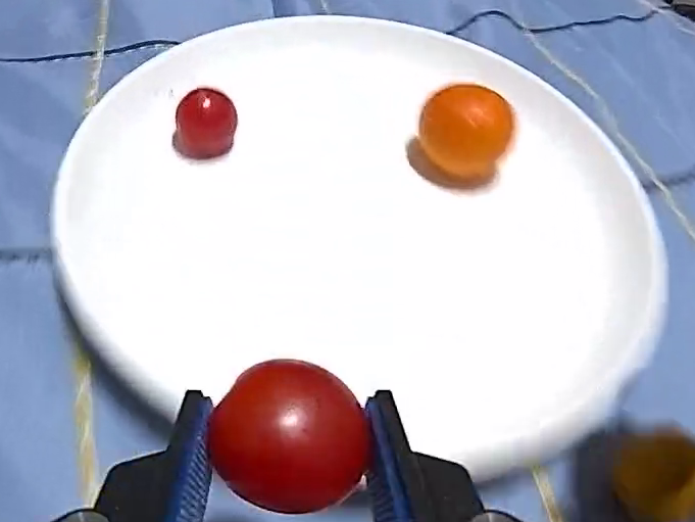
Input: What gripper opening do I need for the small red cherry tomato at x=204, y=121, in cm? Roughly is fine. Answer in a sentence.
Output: The small red cherry tomato at x=204, y=121 is approximately 3cm in width.
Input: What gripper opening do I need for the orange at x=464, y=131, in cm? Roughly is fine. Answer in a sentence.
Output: The orange at x=464, y=131 is approximately 4cm in width.
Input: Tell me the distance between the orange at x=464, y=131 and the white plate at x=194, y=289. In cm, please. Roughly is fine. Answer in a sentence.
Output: The direct distance between the orange at x=464, y=131 and the white plate at x=194, y=289 works out to 14cm.
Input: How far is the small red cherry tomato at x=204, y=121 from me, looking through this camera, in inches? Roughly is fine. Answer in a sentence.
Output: The camera sees the small red cherry tomato at x=204, y=121 at a depth of 11in.
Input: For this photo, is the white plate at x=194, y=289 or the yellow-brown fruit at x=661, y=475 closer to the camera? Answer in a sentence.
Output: Between the yellow-brown fruit at x=661, y=475 and the white plate at x=194, y=289, the nearer to the camera turns out to be the yellow-brown fruit.
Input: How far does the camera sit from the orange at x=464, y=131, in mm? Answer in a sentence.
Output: From the lens, the orange at x=464, y=131 is about 268mm away.
